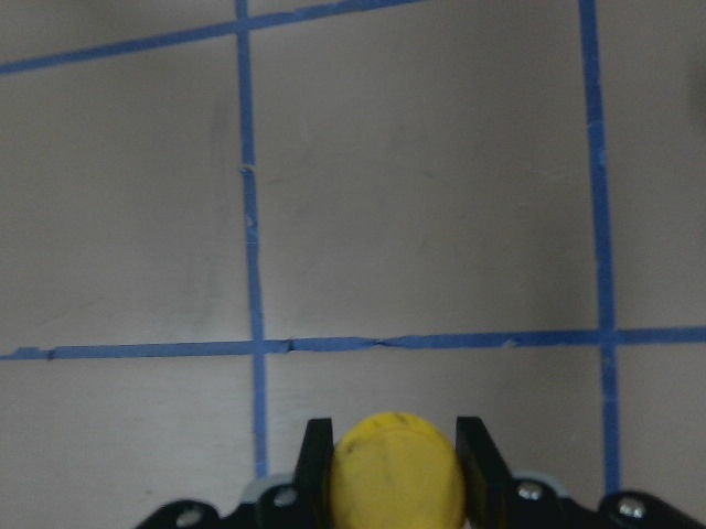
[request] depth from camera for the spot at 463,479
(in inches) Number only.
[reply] 5.7
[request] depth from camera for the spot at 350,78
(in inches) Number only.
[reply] 13.8
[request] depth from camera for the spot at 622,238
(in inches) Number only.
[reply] 12.7
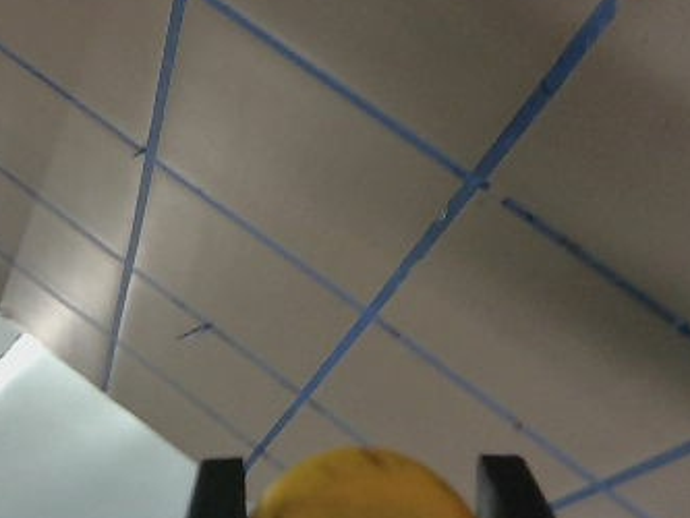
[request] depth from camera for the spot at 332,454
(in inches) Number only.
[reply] 6.0
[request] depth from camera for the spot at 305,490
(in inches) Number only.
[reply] 5.7
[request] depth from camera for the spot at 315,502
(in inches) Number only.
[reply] 5.7
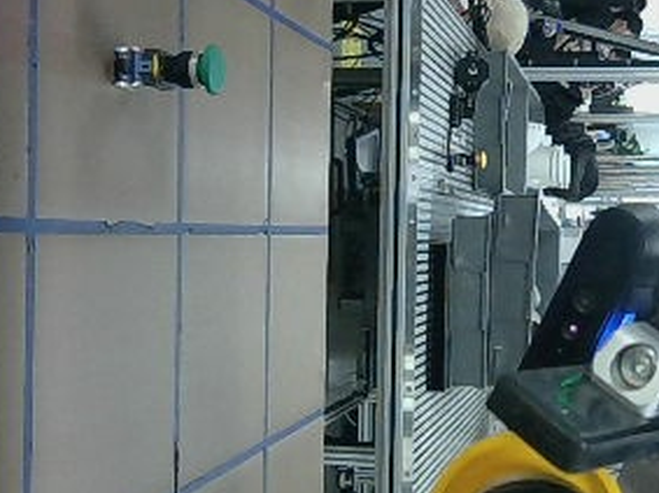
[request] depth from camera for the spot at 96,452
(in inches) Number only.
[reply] 33.3
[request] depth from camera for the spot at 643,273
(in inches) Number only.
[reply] 12.9
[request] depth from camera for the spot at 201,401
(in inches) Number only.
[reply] 41.0
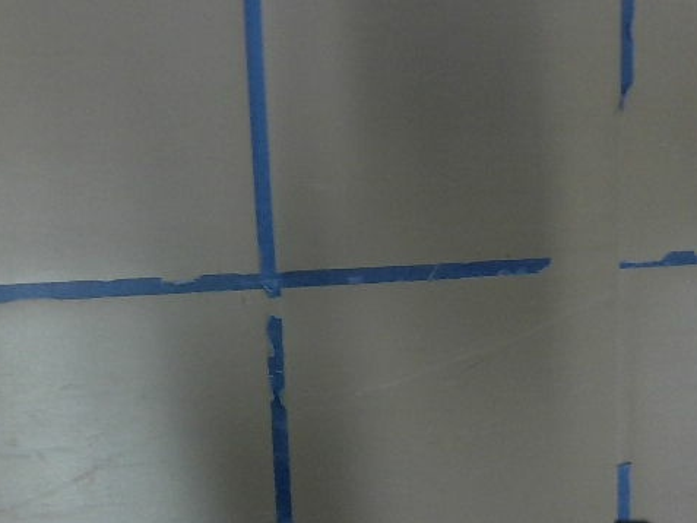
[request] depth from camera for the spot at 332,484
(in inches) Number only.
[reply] 16.8
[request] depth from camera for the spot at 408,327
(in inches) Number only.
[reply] 17.0
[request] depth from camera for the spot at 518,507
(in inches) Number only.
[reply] 18.0
